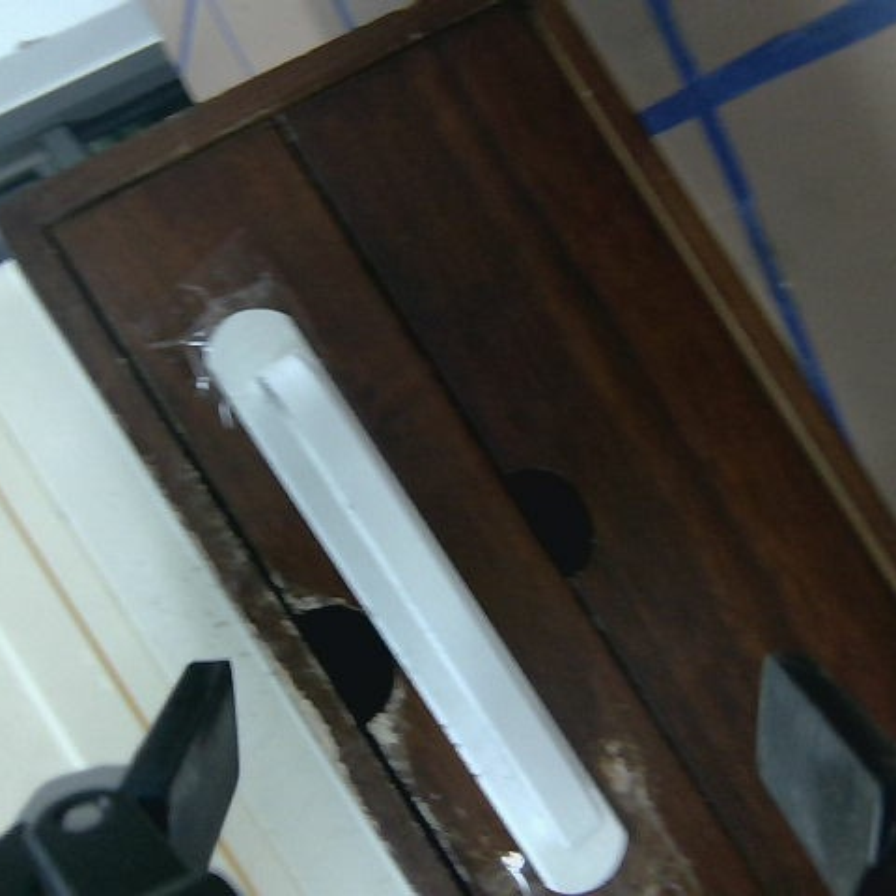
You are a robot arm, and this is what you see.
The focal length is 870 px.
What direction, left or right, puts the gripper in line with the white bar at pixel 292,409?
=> left
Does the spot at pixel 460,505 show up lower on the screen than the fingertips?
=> no
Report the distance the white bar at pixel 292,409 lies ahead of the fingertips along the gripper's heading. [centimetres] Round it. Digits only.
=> 8
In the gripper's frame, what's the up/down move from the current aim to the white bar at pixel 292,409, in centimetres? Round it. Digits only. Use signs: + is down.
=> -3
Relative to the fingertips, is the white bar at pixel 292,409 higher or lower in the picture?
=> higher
